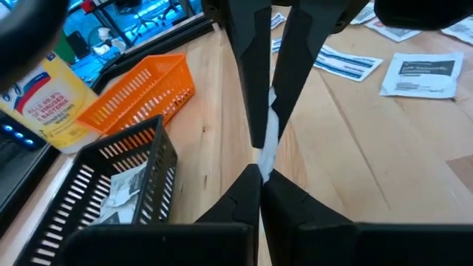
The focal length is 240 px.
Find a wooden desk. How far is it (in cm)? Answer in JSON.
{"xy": [355, 162], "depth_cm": 18.2}
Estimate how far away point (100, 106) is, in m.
0.357
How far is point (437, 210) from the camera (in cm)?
14.0
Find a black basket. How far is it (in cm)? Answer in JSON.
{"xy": [118, 184], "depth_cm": 26.7}
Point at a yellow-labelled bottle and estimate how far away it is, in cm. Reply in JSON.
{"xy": [44, 103], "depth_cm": 33.8}
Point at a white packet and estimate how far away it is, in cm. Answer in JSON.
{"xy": [270, 140], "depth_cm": 9.7}
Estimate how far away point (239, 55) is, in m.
0.092
